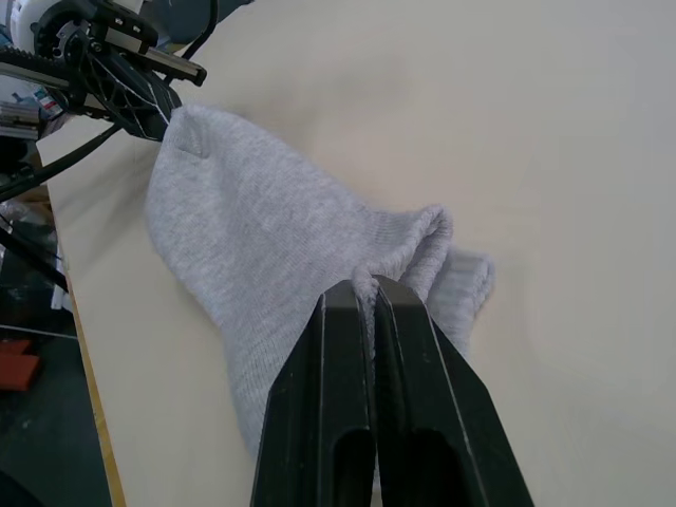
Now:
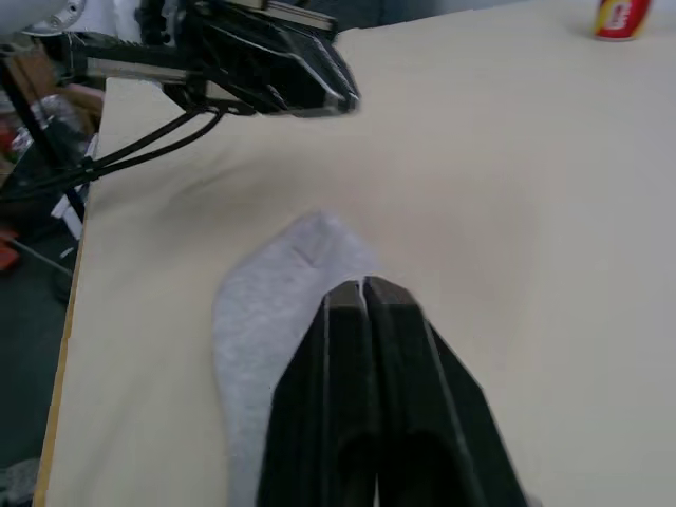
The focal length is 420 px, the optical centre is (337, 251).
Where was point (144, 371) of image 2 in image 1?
[147, 317]
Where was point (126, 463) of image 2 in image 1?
[155, 374]
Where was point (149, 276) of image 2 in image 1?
[128, 261]
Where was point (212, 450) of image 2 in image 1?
[216, 334]
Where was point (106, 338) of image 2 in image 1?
[109, 314]
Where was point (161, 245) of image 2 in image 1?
[129, 238]
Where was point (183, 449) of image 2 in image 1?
[194, 345]
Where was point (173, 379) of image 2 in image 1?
[171, 310]
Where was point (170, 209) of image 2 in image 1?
[128, 212]
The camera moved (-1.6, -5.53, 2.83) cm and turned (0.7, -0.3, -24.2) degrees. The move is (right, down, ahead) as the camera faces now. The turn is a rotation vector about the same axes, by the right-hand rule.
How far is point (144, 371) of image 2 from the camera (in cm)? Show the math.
Match in image 1: (147, 317)
Lens distortion: small
Corrected for the turn = (147, 317) rotated by (-0.7, 0.3, 24.2) degrees = (138, 239)
Disparity in y = 239 − 371 = -132 px
Pixels from centre = 239 − 251 = -12 px
Depth = (focal length × move down − pixels from centre × move ahead) / disparity = (420 × (-5.53) − (-12) × 2.83) / (-132) = (-2322.6 − (-33.96)) / (-132) = -2288.64 / (-132) = 17.3 cm
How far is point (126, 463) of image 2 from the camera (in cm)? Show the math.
Match in image 1: (155, 374)
Lens distortion: small
Corrected for the turn = (155, 374) rotated by (-0.7, 0.3, 24.2) degrees = (122, 294)
Disparity in y = 294 − 463 = -169 px
Pixels from centre = 294 − 251 = 43 px
Depth = (focal length × move down − pixels from centre × move ahead) / disparity = (420 × (-5.53) − 43 × 2.83) / (-169) = (-2322.6 − 121.69) / (-169) = -2444.29 / (-169) = 14.5 cm
